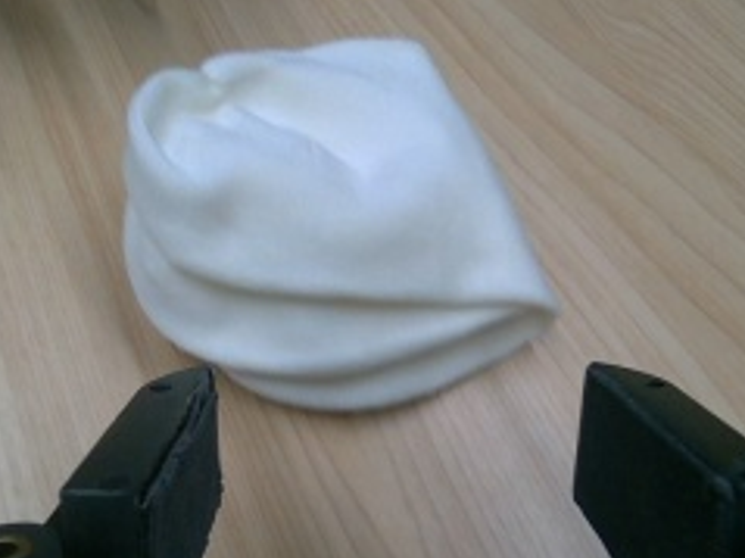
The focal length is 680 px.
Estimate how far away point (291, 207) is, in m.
0.144
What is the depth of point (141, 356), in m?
0.156
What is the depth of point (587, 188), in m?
0.198
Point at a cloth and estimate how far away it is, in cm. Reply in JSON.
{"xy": [335, 266], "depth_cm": 14.6}
